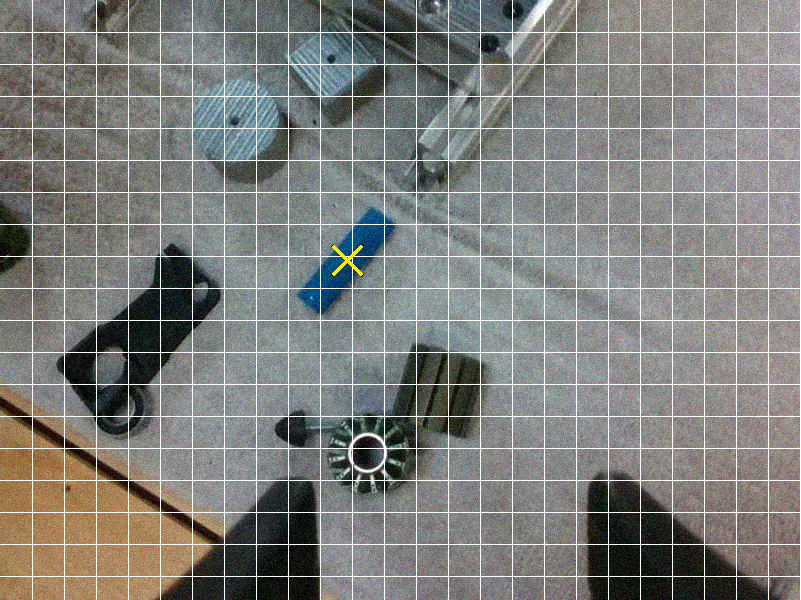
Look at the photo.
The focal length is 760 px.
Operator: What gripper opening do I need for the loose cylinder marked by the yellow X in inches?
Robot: 0.7 inches.
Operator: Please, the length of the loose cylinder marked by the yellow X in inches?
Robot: 2.6 inches.
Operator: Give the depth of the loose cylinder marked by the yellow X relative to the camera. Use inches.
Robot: 16.4 inches.
